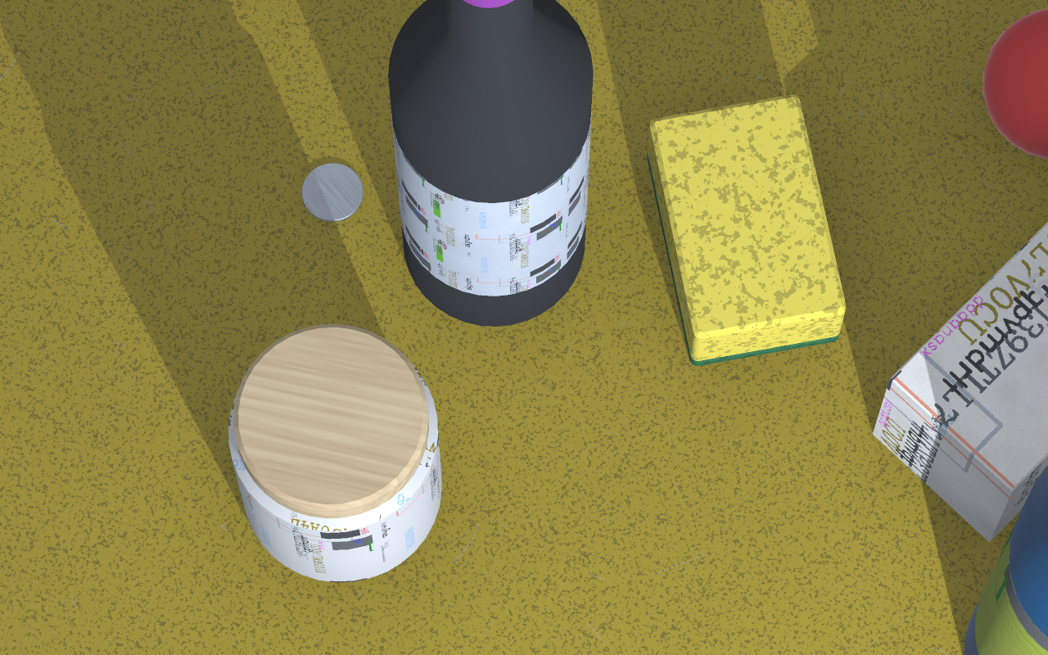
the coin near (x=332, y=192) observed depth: 5 feet.
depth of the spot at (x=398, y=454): 5 feet.
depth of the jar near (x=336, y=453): 5 feet.
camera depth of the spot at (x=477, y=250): 5 feet.
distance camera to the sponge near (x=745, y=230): 5 feet.
